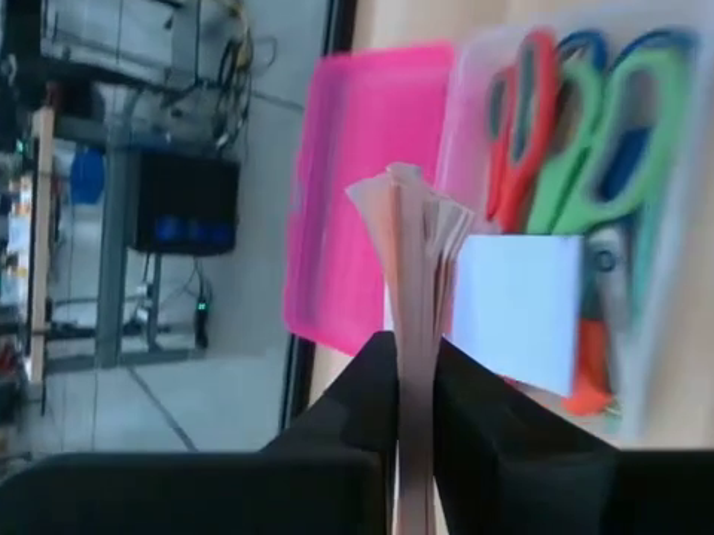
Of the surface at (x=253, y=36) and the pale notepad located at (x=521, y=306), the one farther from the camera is the surface at (x=253, y=36).
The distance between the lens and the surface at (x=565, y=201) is 0.24 m.
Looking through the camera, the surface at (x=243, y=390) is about 2.37 m away.
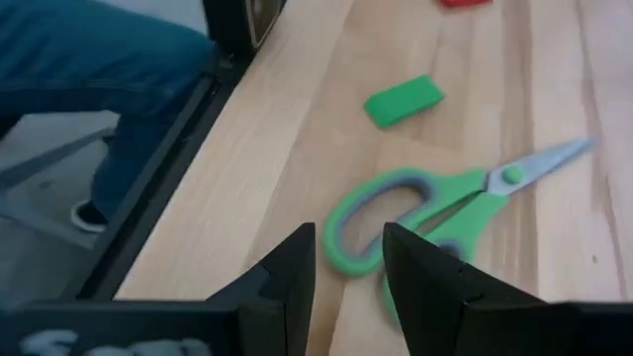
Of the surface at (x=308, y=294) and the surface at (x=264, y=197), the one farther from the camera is the surface at (x=264, y=197).
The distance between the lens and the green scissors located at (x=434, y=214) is 0.16 m.
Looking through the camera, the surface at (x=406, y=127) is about 0.19 m away.
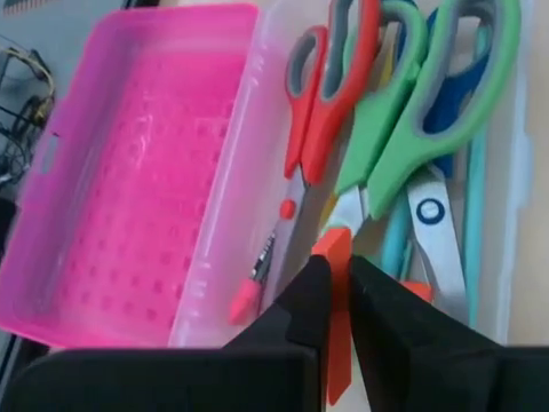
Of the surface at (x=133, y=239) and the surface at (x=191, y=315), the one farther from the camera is the surface at (x=133, y=239).
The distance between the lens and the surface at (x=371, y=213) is 0.15 m.
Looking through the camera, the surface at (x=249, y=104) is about 0.20 m away.
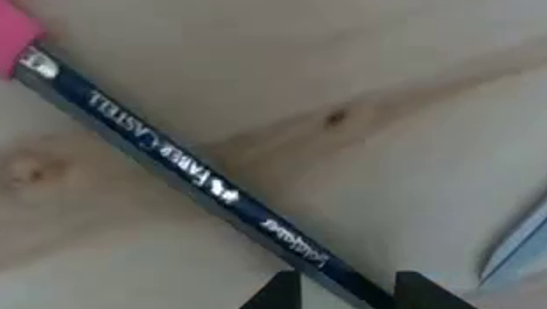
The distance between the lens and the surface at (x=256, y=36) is 0.10 m.
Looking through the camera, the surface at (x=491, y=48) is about 0.10 m away.
